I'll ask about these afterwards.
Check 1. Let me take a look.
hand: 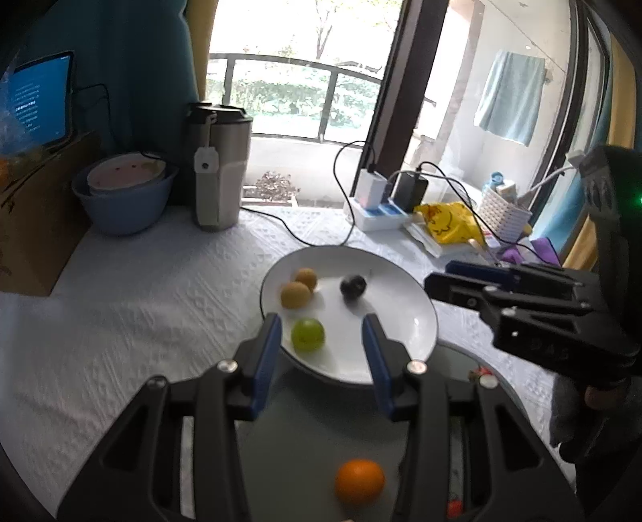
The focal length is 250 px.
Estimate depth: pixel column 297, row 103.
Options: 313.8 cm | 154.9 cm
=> 154.9 cm
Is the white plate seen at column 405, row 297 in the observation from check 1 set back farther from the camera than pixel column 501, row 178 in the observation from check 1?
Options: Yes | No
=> No
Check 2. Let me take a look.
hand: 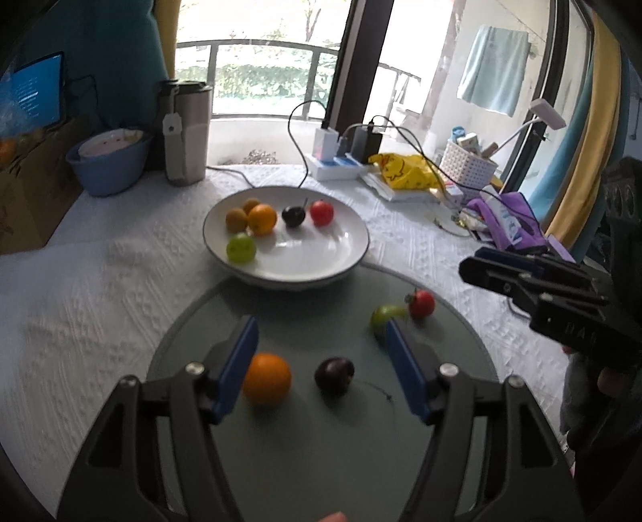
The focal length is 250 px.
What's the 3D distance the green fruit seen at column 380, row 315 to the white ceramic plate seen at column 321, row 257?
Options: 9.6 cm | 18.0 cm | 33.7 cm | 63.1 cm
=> 9.6 cm
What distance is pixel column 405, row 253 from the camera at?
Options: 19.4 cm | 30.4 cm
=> 30.4 cm
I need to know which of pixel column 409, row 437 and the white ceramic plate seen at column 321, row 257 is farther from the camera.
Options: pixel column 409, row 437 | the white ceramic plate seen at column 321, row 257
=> the white ceramic plate seen at column 321, row 257
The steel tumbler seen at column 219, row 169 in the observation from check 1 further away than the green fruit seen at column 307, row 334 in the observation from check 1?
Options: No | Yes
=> Yes
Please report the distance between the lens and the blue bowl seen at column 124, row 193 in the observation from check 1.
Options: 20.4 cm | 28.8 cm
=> 20.4 cm
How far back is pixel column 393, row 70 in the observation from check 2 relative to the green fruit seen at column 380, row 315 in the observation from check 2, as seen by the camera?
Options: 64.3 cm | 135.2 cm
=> 135.2 cm
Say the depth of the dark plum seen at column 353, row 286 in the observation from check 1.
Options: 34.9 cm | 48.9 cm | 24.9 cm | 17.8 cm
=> 24.9 cm
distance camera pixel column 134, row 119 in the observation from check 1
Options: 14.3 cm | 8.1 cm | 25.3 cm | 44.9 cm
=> 25.3 cm
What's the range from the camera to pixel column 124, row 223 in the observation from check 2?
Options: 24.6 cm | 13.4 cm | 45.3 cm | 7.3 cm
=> 24.6 cm
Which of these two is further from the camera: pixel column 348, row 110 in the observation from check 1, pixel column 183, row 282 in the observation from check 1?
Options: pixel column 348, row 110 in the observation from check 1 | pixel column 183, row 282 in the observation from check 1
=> pixel column 348, row 110 in the observation from check 1
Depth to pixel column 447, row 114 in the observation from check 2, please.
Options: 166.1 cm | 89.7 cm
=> 166.1 cm
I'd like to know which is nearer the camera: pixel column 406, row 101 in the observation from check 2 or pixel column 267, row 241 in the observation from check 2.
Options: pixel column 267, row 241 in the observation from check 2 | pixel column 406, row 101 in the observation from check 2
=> pixel column 267, row 241 in the observation from check 2
